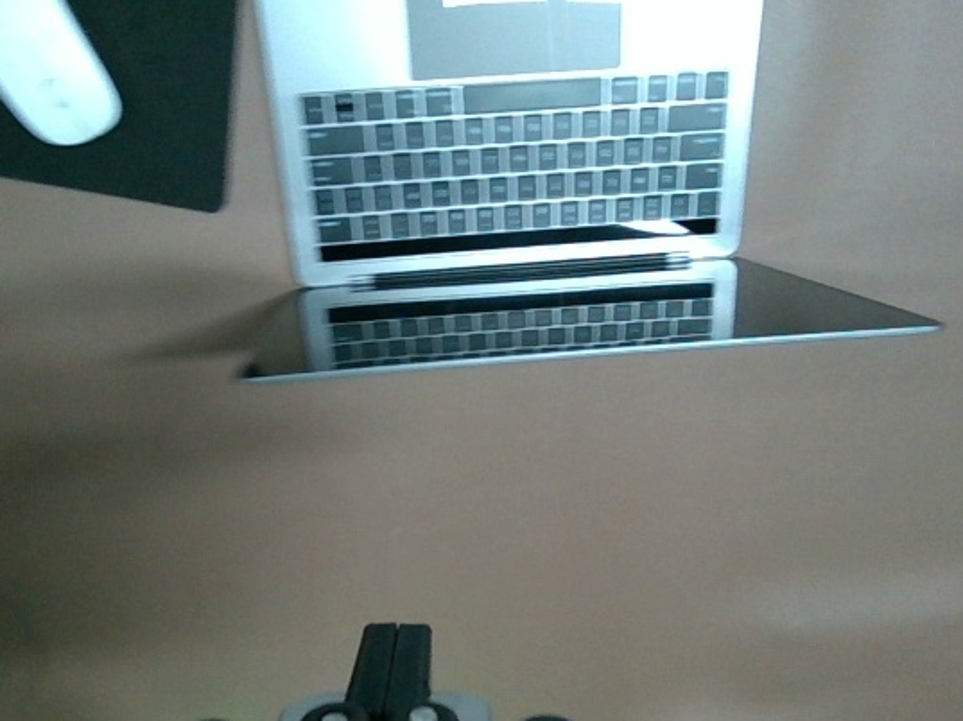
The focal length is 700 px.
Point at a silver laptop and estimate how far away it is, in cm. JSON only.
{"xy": [477, 117], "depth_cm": 43.7}
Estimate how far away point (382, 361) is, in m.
0.349
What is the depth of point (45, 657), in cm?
56.9
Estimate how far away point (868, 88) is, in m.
0.452
